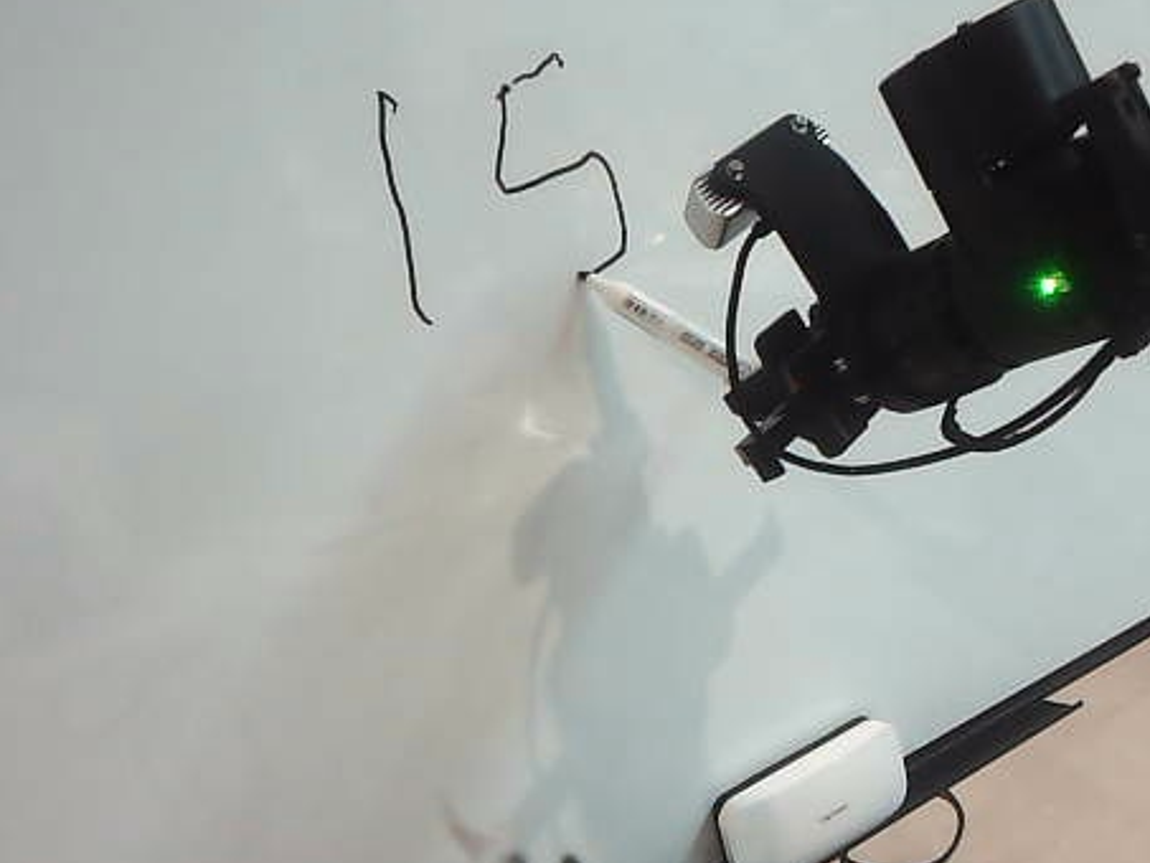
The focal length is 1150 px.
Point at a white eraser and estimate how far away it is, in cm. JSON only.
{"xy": [813, 803], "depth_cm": 68.7}
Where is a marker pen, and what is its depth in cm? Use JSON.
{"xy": [666, 331], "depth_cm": 60.1}
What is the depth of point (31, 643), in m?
0.491
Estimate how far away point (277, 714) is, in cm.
54.8
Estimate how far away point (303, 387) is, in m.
0.526
